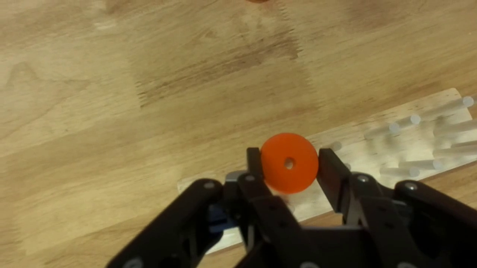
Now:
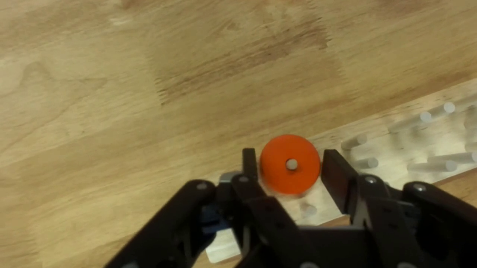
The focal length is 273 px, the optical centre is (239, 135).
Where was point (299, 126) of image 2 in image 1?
[267, 131]
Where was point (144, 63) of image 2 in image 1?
[125, 67]
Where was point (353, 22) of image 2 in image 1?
[323, 34]
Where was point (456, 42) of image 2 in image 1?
[417, 56]
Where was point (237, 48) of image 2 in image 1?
[214, 55]
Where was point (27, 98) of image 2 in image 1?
[14, 96]
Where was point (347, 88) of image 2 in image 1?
[314, 96]
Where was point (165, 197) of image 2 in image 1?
[141, 193]
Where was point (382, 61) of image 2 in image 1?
[348, 72]
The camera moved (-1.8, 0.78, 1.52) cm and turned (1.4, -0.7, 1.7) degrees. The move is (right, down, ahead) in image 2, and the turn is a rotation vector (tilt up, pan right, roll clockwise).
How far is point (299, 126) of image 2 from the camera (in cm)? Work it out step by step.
Match in image 1: (267, 131)
Lens distortion: small
Corrected for the turn = (267, 131) rotated by (-1.4, 0.7, -1.7) degrees = (270, 137)
Disparity in x = 270 − 299 = -29 px
Pixels from centre = 270 − 239 = 31 px
Depth = (focal length × move right − pixels from centre × move ahead) / disparity = (273 × (-1.8) − 31 × 1.52) / (-29) = (-491.4 − 47.12) / (-29) = -538.52 / (-29) = 18.6 cm
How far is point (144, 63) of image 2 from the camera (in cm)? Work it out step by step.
Match in image 1: (125, 67)
Lens distortion: small
Corrected for the turn = (125, 67) rotated by (-1.4, 0.7, -1.7) degrees = (128, 78)
Disparity in x = 128 − 144 = -16 px
Pixels from centre = 128 − 239 = -111 px
Depth = (focal length × move right − pixels from centre × move ahead) / disparity = (273 × (-1.8) − (-111) × 1.52) / (-16) = (-491.4 − (-168.72)) / (-16) = -322.68 / (-16) = 20.2 cm
